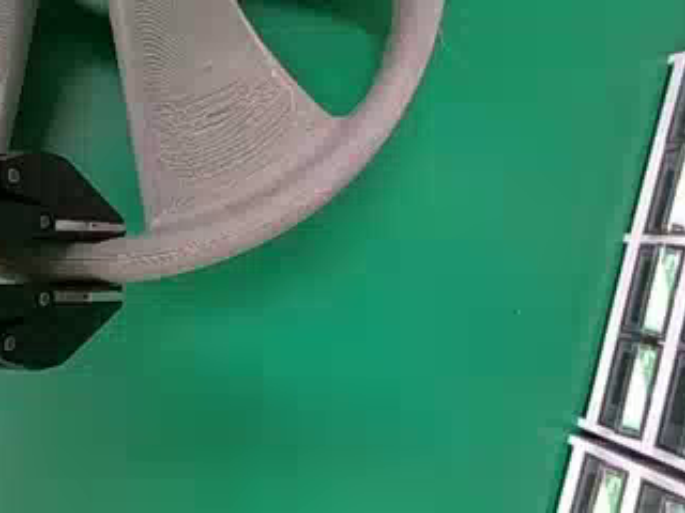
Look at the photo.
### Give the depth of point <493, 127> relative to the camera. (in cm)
34.1

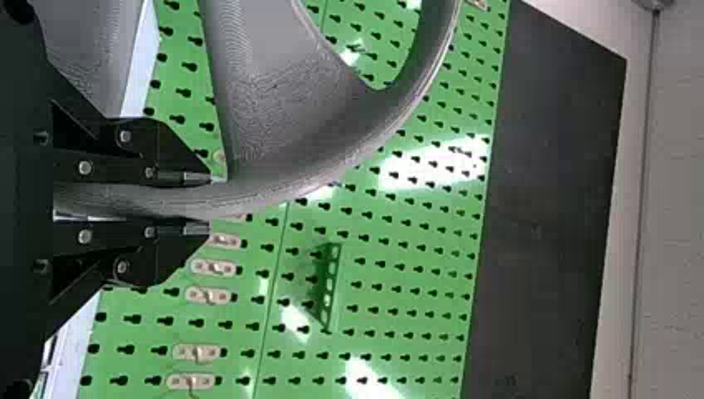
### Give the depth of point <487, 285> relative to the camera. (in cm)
98.8

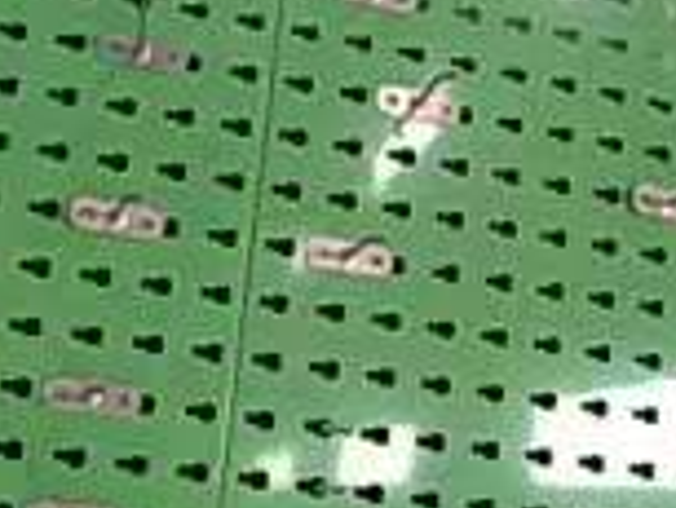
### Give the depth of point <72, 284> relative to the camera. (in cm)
76.6

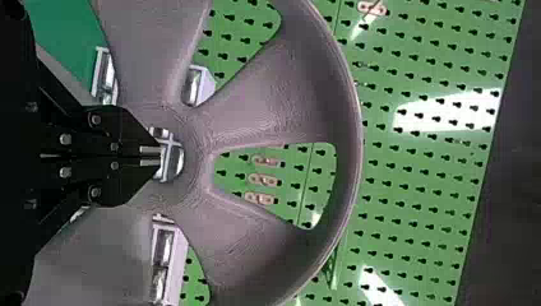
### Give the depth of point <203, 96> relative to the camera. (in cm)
58.7

